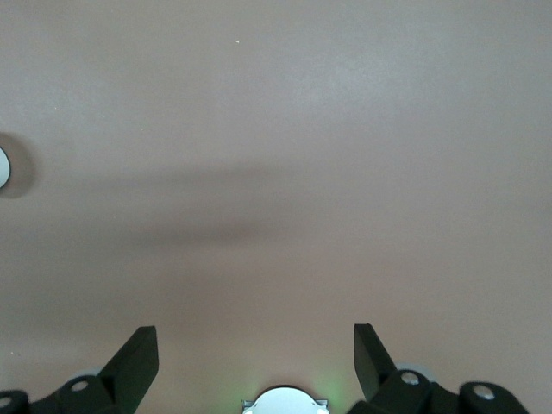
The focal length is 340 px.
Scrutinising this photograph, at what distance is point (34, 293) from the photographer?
26.76 inches

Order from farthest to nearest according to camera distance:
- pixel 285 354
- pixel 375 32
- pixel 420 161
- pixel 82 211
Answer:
pixel 285 354
pixel 82 211
pixel 420 161
pixel 375 32

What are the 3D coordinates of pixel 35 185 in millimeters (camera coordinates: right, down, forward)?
(-455, -42, 621)

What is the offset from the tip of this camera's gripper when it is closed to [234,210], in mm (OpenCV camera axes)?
(-70, -57, 453)

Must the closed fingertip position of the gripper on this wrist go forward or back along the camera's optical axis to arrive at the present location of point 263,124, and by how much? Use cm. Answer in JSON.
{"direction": "forward", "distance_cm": 41.2}

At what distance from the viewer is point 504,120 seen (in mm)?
558

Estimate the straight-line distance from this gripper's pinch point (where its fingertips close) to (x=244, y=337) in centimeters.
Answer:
56.4

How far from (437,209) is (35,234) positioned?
76.5cm

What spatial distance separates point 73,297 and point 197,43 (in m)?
0.552

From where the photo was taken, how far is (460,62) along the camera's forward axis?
53.9 centimetres

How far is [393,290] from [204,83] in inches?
20.27

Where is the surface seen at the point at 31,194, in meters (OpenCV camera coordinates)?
(-0.466, -0.026, 0.625)

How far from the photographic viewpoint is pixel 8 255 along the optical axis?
0.660m

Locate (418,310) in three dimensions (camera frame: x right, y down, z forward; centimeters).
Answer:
(27.7, 20.2, 65.4)

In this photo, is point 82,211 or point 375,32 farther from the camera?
point 82,211

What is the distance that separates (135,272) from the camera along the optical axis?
0.657 m

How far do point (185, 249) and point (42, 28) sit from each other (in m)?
0.445

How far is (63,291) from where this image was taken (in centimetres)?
67.5

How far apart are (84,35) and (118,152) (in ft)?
0.643

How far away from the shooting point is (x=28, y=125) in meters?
0.593

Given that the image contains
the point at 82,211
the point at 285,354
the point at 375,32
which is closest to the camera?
the point at 375,32

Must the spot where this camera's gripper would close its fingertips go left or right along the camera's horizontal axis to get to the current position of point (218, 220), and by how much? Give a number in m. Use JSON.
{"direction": "left", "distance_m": 0.100}

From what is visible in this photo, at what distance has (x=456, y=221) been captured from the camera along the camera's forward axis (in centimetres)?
60.5

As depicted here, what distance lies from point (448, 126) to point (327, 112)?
0.684 ft

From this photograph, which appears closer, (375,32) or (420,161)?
(375,32)

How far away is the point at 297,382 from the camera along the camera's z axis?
27.86 inches

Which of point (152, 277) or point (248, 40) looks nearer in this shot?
point (248, 40)
